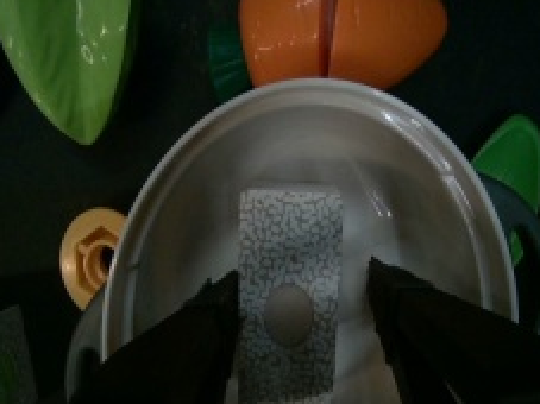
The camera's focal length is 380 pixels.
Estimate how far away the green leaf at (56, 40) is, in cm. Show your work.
Physical size: about 3.9 cm
Opposite edges: (1, 40), (134, 40)
Apparent size = 134 - 1 = 133 px
Depth = focal length * physical size / apparent size = 380 * 3.9 / 133 = 11.1 cm
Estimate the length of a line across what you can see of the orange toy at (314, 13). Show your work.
Physical size: about 6.4 cm
Opposite edges: (241, 11), (443, 18)
Apparent size = sqrt((443 - 241)^2 + (18 - 11)^2) = 202 px
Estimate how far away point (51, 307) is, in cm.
15.8
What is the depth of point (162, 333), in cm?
9.7
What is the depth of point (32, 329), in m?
0.159
